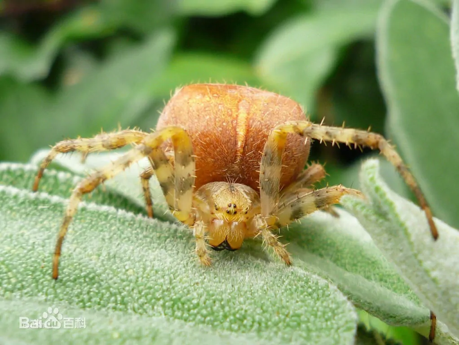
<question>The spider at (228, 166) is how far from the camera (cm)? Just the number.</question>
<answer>5.0</answer>
